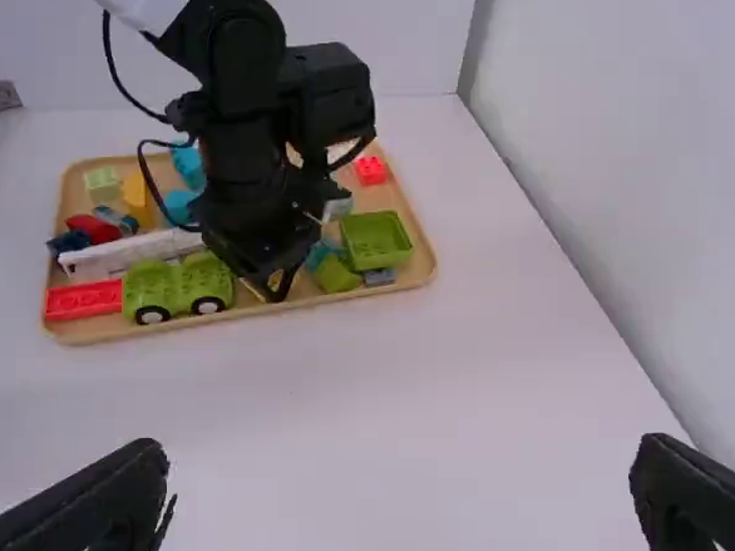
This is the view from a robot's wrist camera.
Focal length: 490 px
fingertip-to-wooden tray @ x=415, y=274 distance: 44.1 centimeters
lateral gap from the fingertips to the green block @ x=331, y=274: Left 6.9 centimeters
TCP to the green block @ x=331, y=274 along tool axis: 37.2 centimeters
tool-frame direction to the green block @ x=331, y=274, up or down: Down
